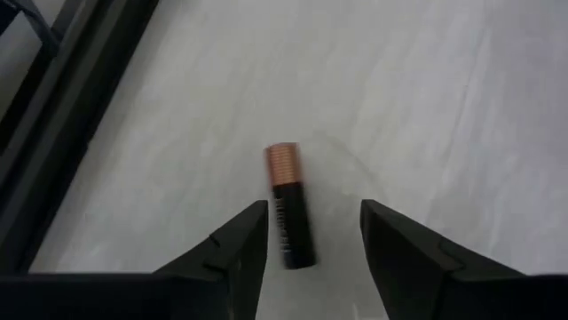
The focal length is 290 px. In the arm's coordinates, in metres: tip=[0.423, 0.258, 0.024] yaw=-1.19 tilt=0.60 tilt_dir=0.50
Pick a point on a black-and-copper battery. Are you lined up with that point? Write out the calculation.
Black-and-copper battery: pixel (282, 152)
Spot straight below the gripper: (312, 212)
Offset right in the image ≈ -0.010 m
Offset up in the image ≈ 0.022 m
Image right, in the arm's axes = (cos(yaw), sin(yaw)) = (cos(-1.19), sin(-1.19)) = (0.372, -0.928)
Image up, in the arm's axes = (-sin(yaw), cos(yaw)) = (0.928, 0.372)
Move = offset right × image right + offset up × image up = -0.010 × (0.372, -0.928) + 0.022 × (0.928, 0.372) = (0.017, 0.017) m
New position = tip + move = (0.423, 0.258) + (0.017, 0.017) = (0.440, 0.275) m
Distance to move = √(0.017² + 0.017²) = 0.024 m
Lined up (within 0.02 m)? 0.024 ≥ 0.02, so no
